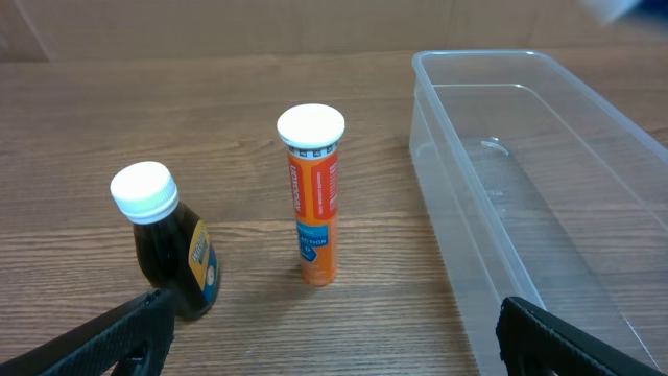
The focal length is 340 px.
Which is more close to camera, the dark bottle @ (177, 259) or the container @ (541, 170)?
The closer one is the dark bottle.
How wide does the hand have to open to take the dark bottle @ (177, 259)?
I'd say 4.3 cm.
